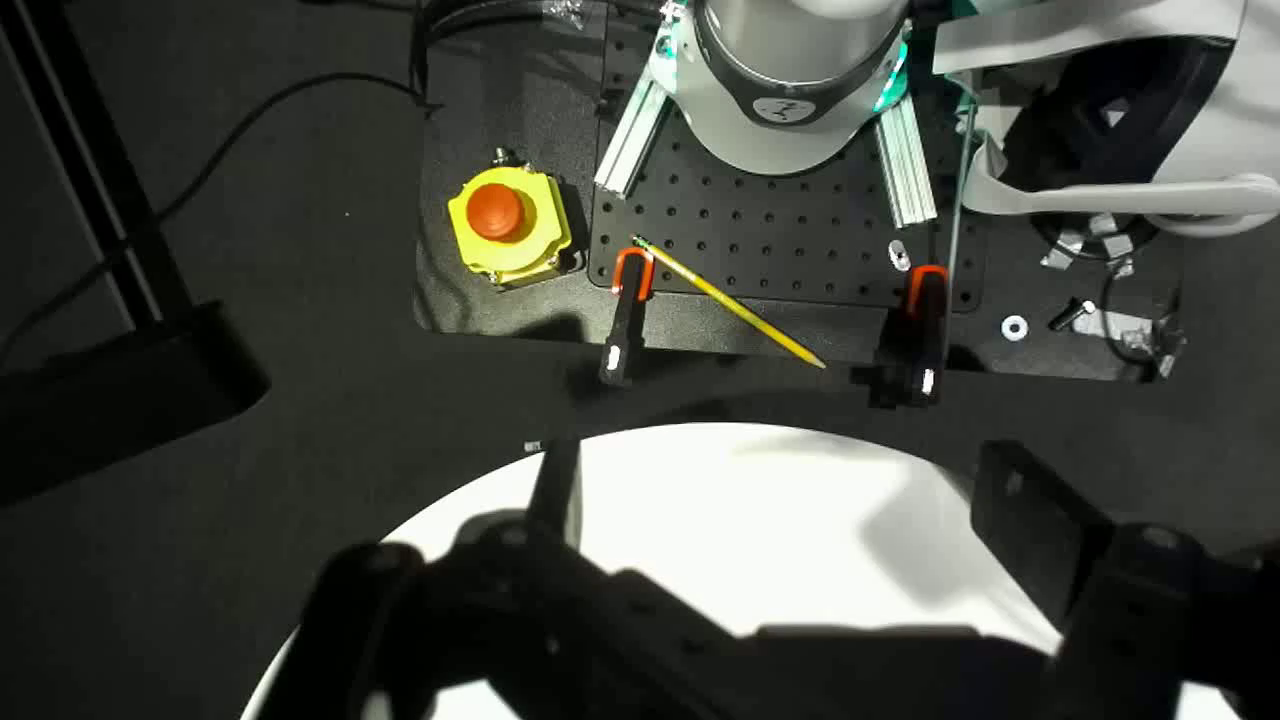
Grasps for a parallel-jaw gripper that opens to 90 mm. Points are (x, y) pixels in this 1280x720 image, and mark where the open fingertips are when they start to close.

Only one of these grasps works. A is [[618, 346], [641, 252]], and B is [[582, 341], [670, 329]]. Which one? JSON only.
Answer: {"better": "B", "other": "too_narrow"}

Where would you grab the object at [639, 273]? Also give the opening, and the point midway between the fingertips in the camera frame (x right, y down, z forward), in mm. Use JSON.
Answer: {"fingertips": [[605, 305], [662, 309]], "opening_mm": 46, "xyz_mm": [-7, -45, 587]}

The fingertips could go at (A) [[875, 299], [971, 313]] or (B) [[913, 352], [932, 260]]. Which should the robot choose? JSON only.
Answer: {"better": "A", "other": "finger_hits_object"}

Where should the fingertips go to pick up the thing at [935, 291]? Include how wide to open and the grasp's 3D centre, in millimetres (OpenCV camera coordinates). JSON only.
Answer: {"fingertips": [[894, 331], [950, 339]], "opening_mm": 41, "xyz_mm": [213, -22, 560]}

